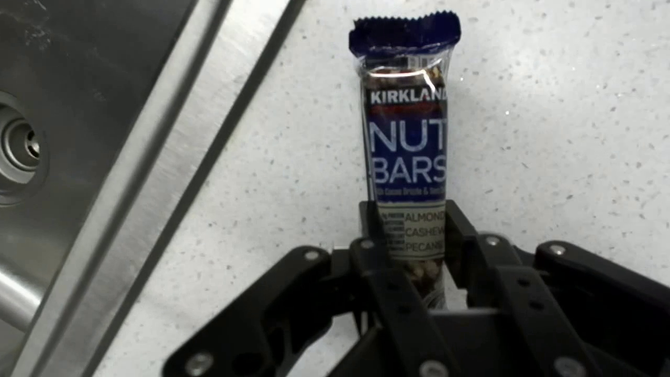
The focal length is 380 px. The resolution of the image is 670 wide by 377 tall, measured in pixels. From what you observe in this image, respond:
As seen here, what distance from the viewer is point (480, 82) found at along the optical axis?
0.620ft

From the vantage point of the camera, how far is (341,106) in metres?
0.198

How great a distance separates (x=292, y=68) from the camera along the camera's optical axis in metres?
0.197

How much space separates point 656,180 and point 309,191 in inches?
6.89

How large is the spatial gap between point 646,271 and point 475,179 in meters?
0.101

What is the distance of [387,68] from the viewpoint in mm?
141

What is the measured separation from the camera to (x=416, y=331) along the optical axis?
0.262ft

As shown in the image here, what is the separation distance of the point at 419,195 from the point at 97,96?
32.6 cm

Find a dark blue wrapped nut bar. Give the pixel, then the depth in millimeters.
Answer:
[408, 152], 145 millimeters

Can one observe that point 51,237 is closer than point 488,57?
No

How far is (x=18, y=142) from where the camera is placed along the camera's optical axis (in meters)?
0.393

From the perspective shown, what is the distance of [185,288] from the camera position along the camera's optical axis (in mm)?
230

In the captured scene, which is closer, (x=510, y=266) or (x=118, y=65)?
(x=510, y=266)

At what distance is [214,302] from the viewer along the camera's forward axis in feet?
0.754

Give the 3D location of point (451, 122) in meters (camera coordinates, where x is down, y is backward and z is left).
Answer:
(-0.031, -0.194, -0.058)

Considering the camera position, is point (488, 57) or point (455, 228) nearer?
point (455, 228)

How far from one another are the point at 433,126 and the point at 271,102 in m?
0.095

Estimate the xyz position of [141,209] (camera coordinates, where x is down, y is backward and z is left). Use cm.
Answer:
(1.5, -21.8, 11.2)
